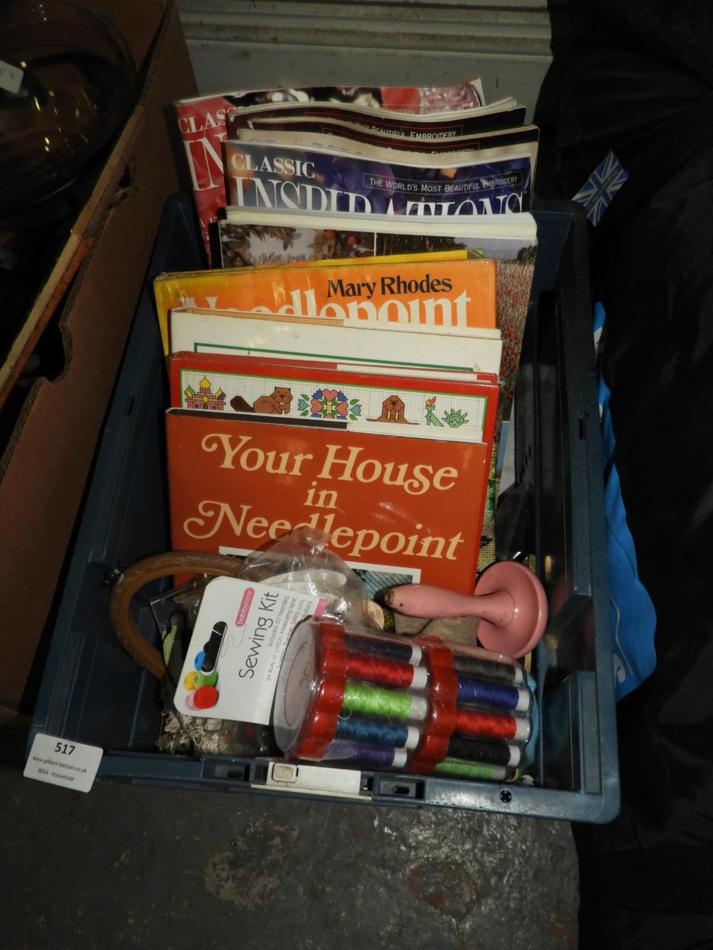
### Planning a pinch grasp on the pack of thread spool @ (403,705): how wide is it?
Roughly 80 mm.

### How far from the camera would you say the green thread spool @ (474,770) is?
It's 582 mm away.

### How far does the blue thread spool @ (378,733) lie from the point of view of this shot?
Somewhere near 544 mm.

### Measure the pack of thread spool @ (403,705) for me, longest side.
About 157 mm.

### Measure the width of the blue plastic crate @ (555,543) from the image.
It measures about 380 mm.

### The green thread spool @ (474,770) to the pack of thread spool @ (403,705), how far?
About 75 mm apart.

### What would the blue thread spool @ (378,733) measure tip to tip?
I'd guess 49 mm.

